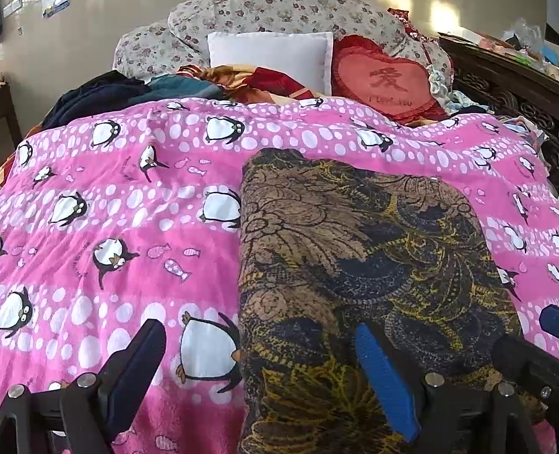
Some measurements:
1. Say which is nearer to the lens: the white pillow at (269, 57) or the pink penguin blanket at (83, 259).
The pink penguin blanket is nearer.
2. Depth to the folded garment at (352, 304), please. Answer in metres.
About 0.155 m from the camera.
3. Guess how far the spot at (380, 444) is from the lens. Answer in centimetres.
Its depth is about 9.3 cm.
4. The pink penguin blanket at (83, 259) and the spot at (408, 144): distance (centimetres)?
About 38.2 cm.
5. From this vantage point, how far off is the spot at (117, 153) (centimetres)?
The camera is 30.4 cm from the spot at (117, 153).
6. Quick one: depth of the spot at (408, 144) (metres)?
Close to 0.320 m.
